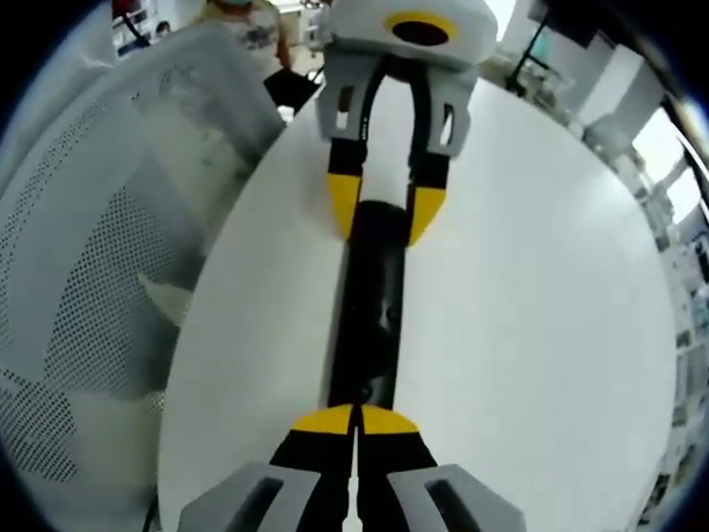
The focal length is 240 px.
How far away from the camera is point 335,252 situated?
17.2 cm

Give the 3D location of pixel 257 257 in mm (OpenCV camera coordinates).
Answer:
(-68, -6, 163)

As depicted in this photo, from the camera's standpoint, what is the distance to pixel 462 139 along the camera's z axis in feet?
0.423

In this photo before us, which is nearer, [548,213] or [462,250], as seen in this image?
[462,250]

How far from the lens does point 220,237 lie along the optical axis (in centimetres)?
16.7

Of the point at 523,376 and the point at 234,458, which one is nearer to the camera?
the point at 234,458

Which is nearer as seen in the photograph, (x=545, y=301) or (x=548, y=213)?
(x=545, y=301)

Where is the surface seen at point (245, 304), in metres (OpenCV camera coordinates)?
(-0.072, 0.024, 0.149)

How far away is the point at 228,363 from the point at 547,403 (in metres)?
0.252

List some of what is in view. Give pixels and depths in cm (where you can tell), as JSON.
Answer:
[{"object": "remote", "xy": [370, 304], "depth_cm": 14.4}, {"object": "person", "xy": [239, 20]}, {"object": "mesh chair", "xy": [83, 268]}]

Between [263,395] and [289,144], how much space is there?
0.724 feet

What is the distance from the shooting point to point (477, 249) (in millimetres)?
188

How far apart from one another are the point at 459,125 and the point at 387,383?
160mm

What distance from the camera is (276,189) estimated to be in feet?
0.626

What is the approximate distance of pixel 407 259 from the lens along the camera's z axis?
0.176m

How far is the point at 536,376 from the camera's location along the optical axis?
146 millimetres

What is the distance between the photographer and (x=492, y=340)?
15.6cm

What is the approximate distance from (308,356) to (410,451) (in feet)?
0.305
